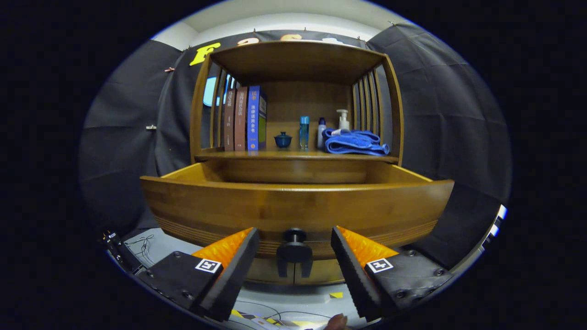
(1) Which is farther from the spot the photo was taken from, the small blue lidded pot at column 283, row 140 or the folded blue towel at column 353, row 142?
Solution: small blue lidded pot
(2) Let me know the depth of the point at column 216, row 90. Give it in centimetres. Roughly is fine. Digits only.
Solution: 37
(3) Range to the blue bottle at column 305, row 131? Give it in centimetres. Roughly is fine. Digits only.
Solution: 56
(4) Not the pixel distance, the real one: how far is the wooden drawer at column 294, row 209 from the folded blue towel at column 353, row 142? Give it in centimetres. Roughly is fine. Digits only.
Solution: 30
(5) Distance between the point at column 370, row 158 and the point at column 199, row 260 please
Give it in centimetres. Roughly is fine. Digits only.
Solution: 38
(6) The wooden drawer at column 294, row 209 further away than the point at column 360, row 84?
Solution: No
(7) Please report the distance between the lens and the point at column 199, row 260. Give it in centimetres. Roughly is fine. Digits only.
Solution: 6
